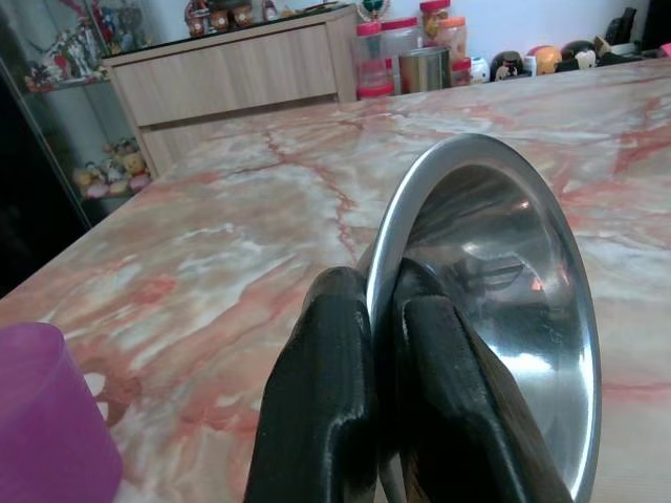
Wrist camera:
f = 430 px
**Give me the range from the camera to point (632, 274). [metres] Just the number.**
0.274

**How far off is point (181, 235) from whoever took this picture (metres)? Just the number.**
0.451

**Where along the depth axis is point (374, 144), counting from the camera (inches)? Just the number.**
23.9

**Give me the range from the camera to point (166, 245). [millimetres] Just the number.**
435

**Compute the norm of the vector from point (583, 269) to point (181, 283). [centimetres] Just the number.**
30.5

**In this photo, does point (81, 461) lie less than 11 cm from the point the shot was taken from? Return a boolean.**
false

